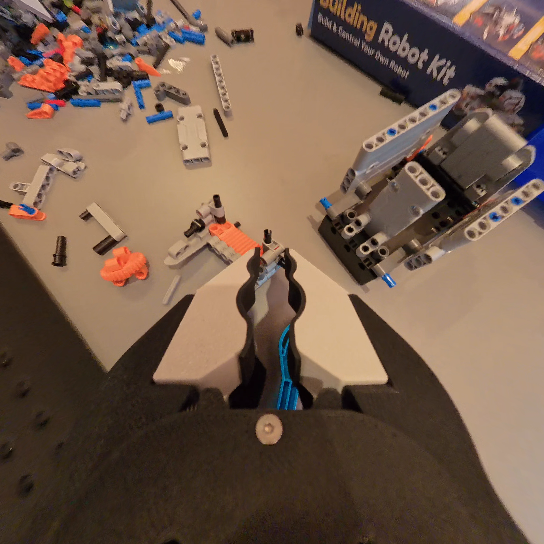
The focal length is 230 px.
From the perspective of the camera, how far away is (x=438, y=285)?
0.18m

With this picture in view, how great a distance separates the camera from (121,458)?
0.04 metres

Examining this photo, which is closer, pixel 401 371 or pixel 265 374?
pixel 401 371

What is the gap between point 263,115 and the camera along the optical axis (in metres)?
0.22

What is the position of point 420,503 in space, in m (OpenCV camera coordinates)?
(0.026, 0.041, 0.040)

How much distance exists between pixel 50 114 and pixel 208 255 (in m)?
0.20

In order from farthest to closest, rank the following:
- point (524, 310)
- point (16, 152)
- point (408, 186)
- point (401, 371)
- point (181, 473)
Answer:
point (16, 152)
point (524, 310)
point (408, 186)
point (401, 371)
point (181, 473)

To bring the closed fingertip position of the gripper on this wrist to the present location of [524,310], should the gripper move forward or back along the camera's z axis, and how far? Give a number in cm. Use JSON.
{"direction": "forward", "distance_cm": 2.2}

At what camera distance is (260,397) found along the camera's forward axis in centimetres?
15.6

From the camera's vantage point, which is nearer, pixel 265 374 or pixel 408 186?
pixel 408 186

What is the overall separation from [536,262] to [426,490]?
9.40 inches

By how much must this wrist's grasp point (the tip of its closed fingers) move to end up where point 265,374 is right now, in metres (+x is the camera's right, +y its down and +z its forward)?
(-0.005, 0.087, 0.007)

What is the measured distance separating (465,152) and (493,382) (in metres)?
0.16

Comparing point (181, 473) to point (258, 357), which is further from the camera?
point (258, 357)

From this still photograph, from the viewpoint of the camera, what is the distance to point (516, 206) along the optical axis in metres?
0.12

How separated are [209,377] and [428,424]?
0.06 m

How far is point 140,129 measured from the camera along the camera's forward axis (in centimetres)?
20.9

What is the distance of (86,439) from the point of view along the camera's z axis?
51 millimetres

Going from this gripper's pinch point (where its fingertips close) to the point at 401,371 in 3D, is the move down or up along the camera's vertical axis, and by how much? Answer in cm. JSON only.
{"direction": "down", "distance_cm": 4.3}

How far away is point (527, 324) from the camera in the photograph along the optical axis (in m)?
0.17

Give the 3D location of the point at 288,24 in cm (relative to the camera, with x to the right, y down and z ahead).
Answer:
(1.8, -26.8, 24.8)

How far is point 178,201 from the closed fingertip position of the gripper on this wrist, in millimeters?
99

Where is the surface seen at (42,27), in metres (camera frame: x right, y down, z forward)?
(-0.229, -0.243, 0.227)

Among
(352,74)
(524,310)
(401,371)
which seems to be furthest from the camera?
(352,74)

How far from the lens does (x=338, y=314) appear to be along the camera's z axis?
8.5 cm

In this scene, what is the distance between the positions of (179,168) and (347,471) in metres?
0.22

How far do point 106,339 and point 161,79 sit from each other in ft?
0.81
